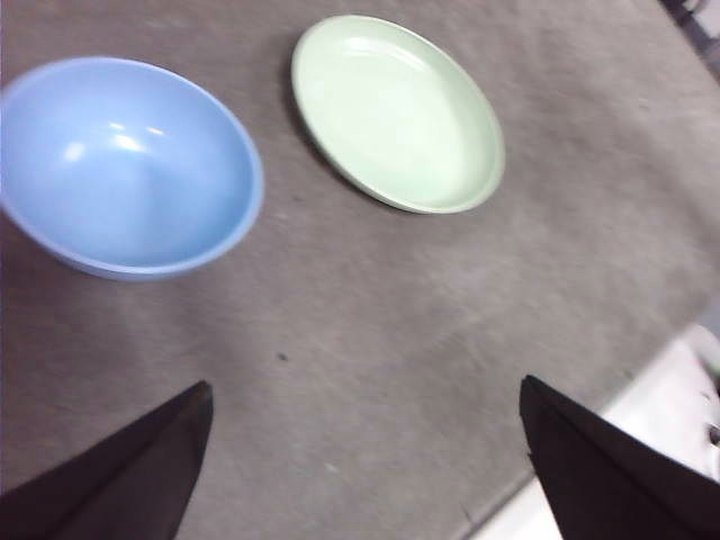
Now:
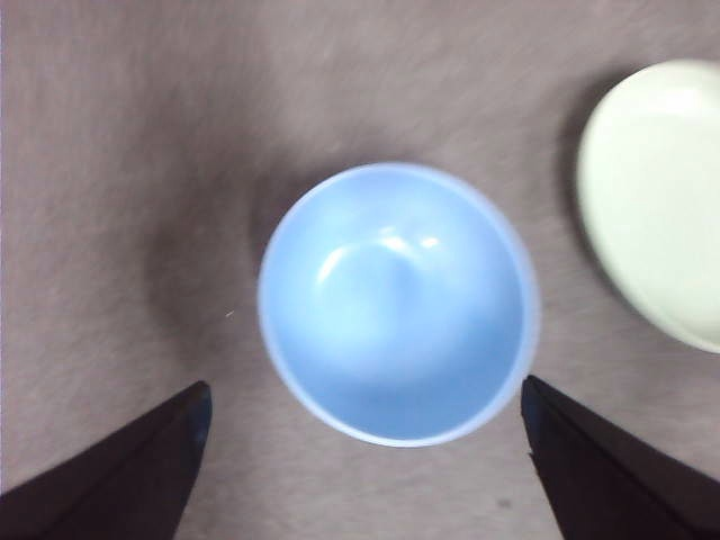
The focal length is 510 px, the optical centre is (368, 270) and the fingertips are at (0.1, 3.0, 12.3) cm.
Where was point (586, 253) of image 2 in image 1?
[320, 160]
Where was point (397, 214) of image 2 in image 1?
[124, 109]
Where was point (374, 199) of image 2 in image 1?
[97, 94]
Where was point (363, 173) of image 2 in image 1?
[84, 65]
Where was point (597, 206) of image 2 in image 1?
[312, 112]
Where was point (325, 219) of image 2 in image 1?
[48, 113]
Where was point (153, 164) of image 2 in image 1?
out of view
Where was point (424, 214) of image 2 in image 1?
[151, 106]
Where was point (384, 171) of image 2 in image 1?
[104, 63]
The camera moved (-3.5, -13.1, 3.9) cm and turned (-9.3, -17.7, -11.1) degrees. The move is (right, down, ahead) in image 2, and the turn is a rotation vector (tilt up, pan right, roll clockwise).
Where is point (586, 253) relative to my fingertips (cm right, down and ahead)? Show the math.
Same point in image 1: (320, 160)
Lens distortion: small
Without the rotation = (320, 160) rotated by (9.3, 17.7, 11.1) degrees = (513, 73)
Parallax in y = 73 - 253 = -180 px
Pixels from centre = 73 - 270 = -197 px
Depth = (focal length * move down - pixels from centre * move ahead) / parallax = (510 * (-13.1) - (-197) * 3.9) / (-180) = (-6681 - (-768.3)) / (-180) = -5912.7 / (-180) = 32.8 cm
Right of the camera = (x - centre x) * depth / focal length = (586 - 368) * 32.8 / 510 = 14.0 cm
Down from the camera = (y - centre y) * depth / focal length = (253 - 270) * 32.8 / 510 = -1.1 cm
From the fingertips = (right, down, depth) - fingertips = (14.0, -1.1, 32.8) - (0.1, 3.0, 12.3) = (13.9, -4.1, 20.5) cm
Would closing now pinch that exact spot? no
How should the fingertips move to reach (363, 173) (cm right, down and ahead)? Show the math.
Same point in image 1: (84, 65)
Lens distortion: small
Without the rotation = (84, 65) rotated by (9.3, 17.7, 11.1) degrees = (299, -47)
Parallax in y = -47 - 173 = -220 px
Pixels from centre = -47 - 270 = -317 px
Depth = (focal length * move down - pixels from centre * move ahead) / parallax = (510 * (-13.1) - (-317) * 3.9) / (-220) = (-6681 - (-1236.3)) / (-220) = -5444.7 / (-220) = 24.7 cm
Right of the camera = (x - centre x) * depth / focal length = (363 - 368) * 24.7 / 510 = -0.2 cm
Down from the camera = (y - centre y) * depth / focal length = (173 - 270) * 24.7 / 510 = -4.7 cm
From the fingertips = (right, down, depth) - fingertips = (-0.2, -4.7, 24.7) - (0.1, 3.0, 12.3) = (-0.3, -7.7, 12.4) cm
Would closing now pinch that exact spot? no
